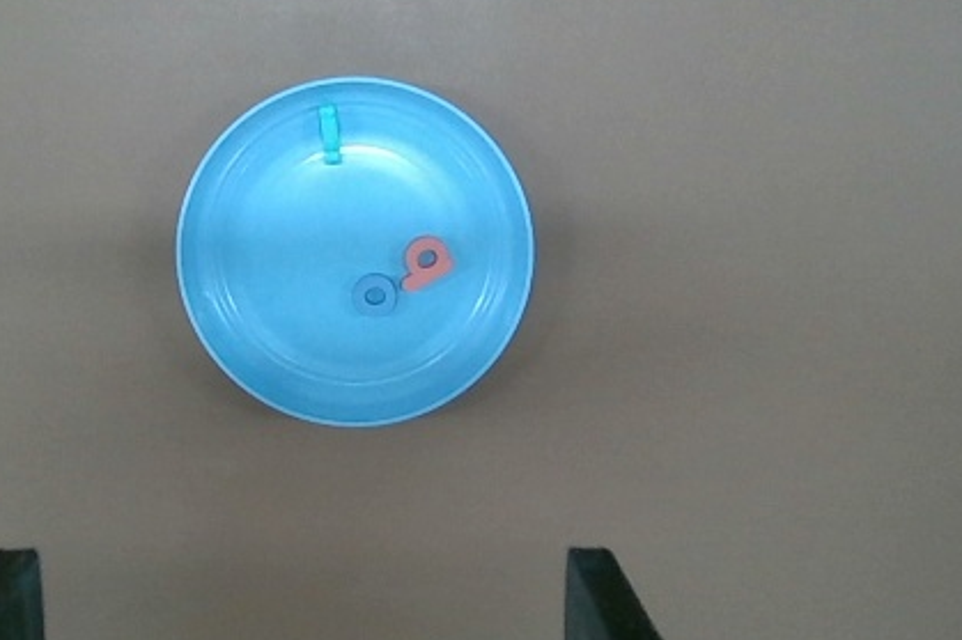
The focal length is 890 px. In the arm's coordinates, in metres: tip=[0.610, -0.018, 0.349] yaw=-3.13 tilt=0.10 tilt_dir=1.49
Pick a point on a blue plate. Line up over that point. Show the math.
Blue plate: pixel (352, 228)
Where the gripper would land: (350, 224)
Gap right in the image ≈ 0.001 m
Gap up in the image ≈ -0.002 m
Image right, in the arm's axes = (cos(yaw), sin(yaw)) = (cos(-3.13), sin(-3.13)) = (-1.000, -0.012)
Image up, in the arm's axes = (-sin(yaw), cos(yaw)) = (0.012, -1.000)
Move = gap right · image right + gap up · image up = 0.001 · (-1.000, -0.012) + (-0.002) · (0.012, -1.000) = (-0.001, 0.002) m
Target = tip + move = (0.610, -0.018) + (-0.001, 0.002) = (0.609, -0.016) m
Distance to move = √((-0.001)² + 0.002²) = 0.002 m
Lined up already (within 0.02 m)? 0.002 < 0.02, so yes
